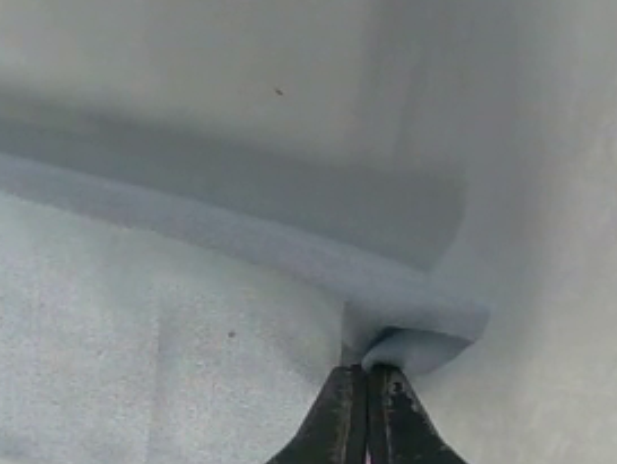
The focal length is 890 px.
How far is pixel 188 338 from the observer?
15.5 cm

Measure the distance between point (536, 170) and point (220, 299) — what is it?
2.22 inches

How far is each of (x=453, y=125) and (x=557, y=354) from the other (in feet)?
0.134

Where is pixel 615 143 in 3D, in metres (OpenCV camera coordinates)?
(0.044, -0.013, 0.125)

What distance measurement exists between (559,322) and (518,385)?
13mm

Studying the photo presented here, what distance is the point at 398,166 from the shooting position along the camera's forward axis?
13.5 centimetres

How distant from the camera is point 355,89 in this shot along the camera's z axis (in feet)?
0.435

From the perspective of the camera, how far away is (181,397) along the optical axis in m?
0.160

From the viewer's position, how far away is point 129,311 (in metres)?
0.156

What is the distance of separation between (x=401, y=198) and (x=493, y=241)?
1.6 cm

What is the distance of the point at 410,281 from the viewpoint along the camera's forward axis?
0.140 m

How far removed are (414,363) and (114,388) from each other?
0.188 ft

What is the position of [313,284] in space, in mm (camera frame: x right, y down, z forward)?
(1, 9, 144)

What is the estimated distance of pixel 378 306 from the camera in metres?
0.142

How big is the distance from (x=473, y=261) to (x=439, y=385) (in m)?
0.023

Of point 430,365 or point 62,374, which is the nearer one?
point 430,365

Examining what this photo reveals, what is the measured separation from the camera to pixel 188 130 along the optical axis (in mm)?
142

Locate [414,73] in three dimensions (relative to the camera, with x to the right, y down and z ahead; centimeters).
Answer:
(1.6, -2.3, 12.9)

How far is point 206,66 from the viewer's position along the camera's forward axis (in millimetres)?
138

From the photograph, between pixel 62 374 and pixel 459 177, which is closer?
pixel 459 177

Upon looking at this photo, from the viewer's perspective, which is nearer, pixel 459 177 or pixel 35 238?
pixel 459 177
